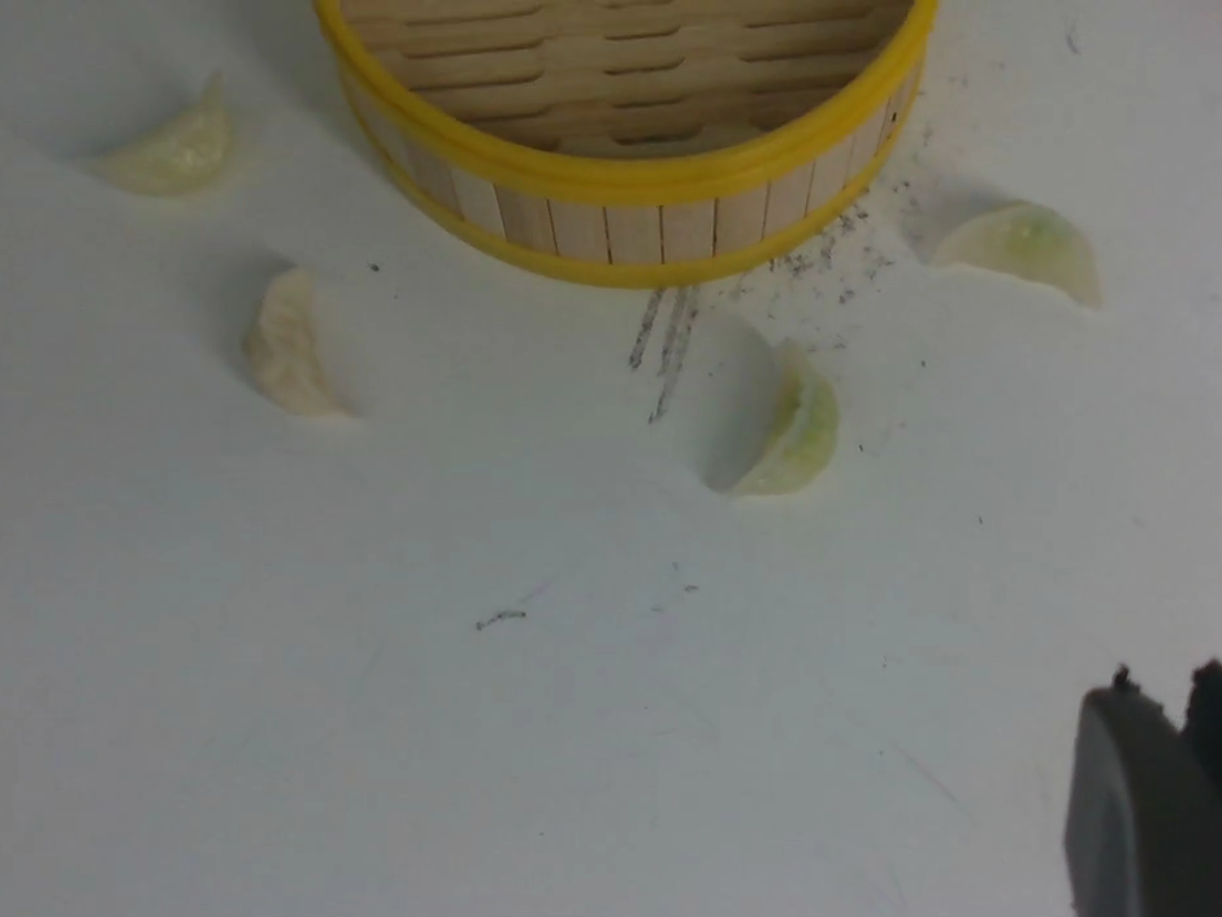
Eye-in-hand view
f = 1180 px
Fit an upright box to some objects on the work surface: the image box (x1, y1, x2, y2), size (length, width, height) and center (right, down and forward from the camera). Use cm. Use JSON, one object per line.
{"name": "pale green dumpling", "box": [729, 341, 838, 496], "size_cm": [6.0, 2.8, 2.5], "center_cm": [6.4, -1.5, 40.0]}
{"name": "pale green dumpling", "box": [932, 203, 1102, 308], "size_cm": [6.0, 1.6, 2.9], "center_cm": [14.9, -7.4, 41.7]}

